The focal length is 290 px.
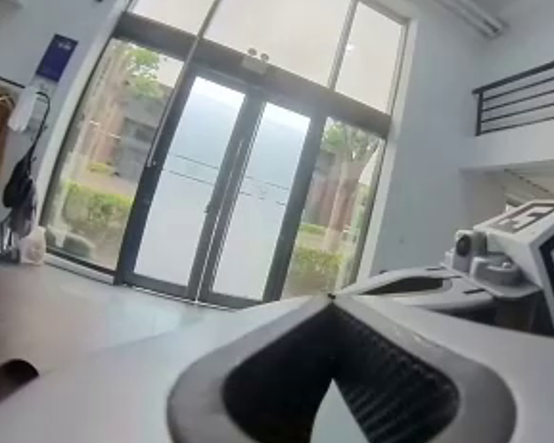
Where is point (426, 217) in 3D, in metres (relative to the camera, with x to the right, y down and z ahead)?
(1.853, 0.009, 3.352)

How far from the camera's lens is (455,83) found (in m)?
3.323

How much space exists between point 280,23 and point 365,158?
2.021m

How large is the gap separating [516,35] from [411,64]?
1.819 m

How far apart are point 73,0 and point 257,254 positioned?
3.376 metres

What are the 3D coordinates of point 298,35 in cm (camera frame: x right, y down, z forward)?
(20.2, -229.3, 310.5)

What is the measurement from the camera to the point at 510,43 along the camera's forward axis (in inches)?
110.98

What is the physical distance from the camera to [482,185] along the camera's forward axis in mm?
3559

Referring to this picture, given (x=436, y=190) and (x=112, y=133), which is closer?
(x=112, y=133)

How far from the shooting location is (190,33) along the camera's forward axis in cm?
280.4

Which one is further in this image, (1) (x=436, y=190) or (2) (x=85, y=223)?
(1) (x=436, y=190)

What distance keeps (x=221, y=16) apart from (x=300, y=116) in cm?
155.2

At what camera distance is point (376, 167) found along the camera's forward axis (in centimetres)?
345.9

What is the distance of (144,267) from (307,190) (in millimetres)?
1931

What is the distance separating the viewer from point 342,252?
3.488 metres

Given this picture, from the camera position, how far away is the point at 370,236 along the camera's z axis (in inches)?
131.81

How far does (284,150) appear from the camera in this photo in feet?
10.574

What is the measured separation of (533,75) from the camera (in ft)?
8.168

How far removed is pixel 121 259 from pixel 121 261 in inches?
0.79

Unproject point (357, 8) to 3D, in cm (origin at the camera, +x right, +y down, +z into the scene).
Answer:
(105.8, -294.7, 321.0)

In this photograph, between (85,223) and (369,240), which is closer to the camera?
(85,223)
